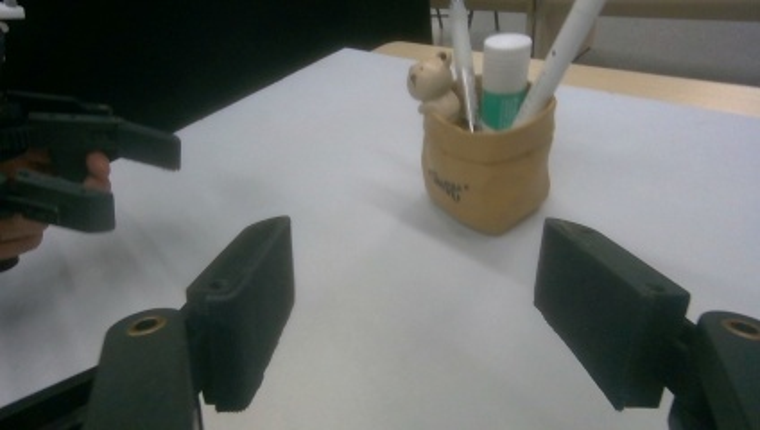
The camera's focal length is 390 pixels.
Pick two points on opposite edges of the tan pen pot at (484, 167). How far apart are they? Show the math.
True size ≈ 7.7 cm
Opposite edges: (425, 179), (548, 163)
Size in the image = √((548 - 425)² + (179 - 163)²) = 124 px
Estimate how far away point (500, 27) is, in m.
2.305
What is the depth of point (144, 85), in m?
0.920
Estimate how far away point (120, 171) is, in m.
0.425
